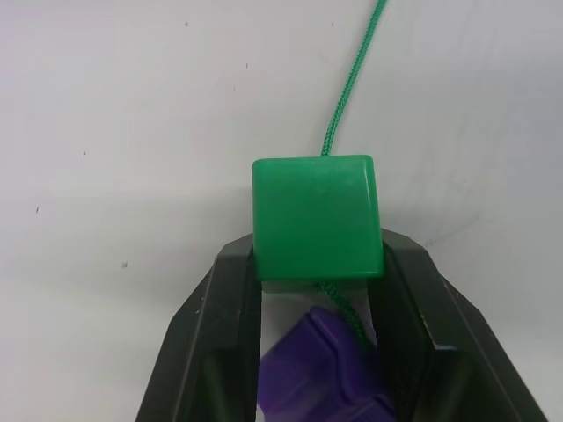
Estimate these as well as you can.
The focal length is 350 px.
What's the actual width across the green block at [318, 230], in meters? 0.03 m.
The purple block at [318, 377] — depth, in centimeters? 8 cm.
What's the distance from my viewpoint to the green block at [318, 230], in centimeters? 8 cm.
